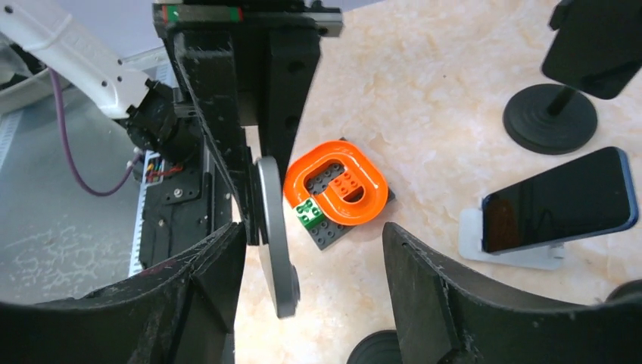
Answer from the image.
Tell me the distance between the camera and the white holder at (472, 236). [m] Roughly is fine.
0.41
The surface at (182, 39) — depth, in m? Roughly is fine.
0.12
Pick the nearer of the surface at (73, 127) and the surface at (86, 48).
surface at (86, 48)
The surface at (240, 268) is how far from the camera, in m? Roughly is fine.
0.14
what depth is the surface at (421, 230) at
[m] Roughly is fine.
0.43
